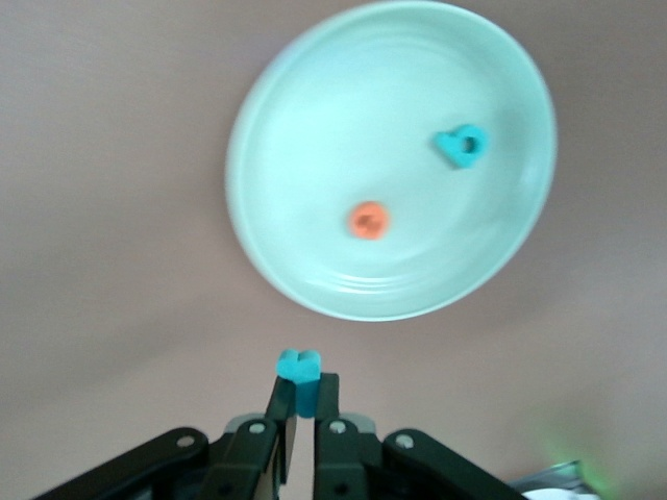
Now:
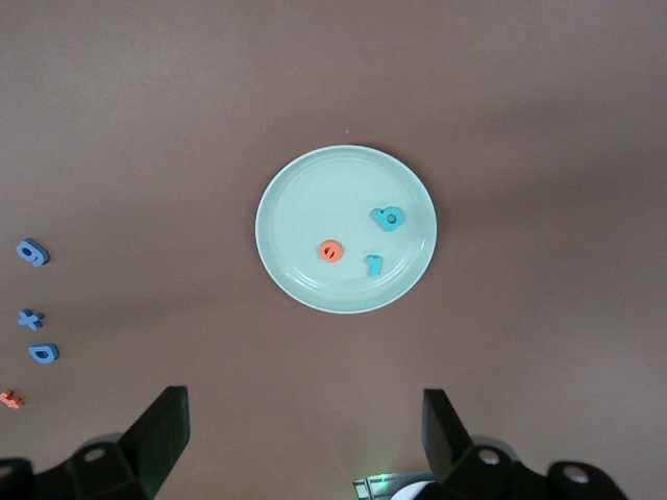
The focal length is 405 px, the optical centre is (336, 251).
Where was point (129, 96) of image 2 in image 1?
out of view
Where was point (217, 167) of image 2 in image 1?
[132, 105]
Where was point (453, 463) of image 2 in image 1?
on the gripper
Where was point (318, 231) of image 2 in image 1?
[342, 192]
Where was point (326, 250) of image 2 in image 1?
[361, 221]
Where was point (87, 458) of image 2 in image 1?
on the gripper
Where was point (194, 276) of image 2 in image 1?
[142, 311]
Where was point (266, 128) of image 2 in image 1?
[212, 4]
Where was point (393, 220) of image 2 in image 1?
[471, 146]
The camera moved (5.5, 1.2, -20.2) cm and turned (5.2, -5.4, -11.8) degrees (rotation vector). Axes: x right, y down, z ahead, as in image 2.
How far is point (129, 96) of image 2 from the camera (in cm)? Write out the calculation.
Same point in image 1: out of view, so can't triangulate
Estimated depth ≈ 41.6 cm
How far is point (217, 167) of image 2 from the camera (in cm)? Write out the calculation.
Same point in image 1: (132, 105)
Lens distortion: small
Without the rotation = (132, 105) rotated by (-5.2, 5.4, 11.8) degrees = (211, 118)
Disparity in y = 118 - 167 = -49 px
Pixels from centre = 118 - 251 = -133 px
Depth = (focal length * move down - pixels from centre * move ahead) / disparity = (405 * 1.2 - (-133) * (-20.2)) / (-49) = (486 - 2686.6) / (-49) = -2200.6 / (-49) = 44.9 cm
